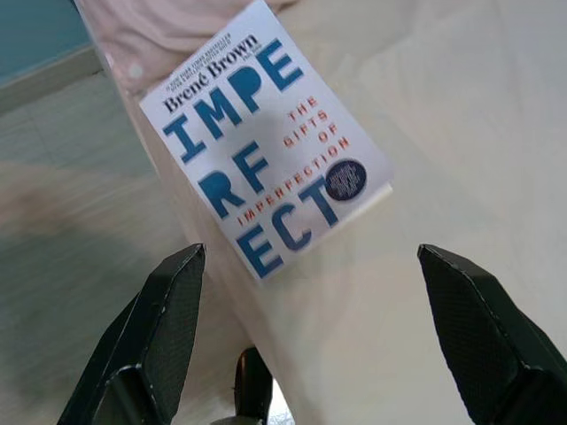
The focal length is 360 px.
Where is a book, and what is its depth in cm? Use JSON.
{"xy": [270, 150], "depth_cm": 26.2}
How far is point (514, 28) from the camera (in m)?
0.308
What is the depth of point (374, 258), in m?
0.243
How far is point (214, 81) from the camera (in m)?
0.278
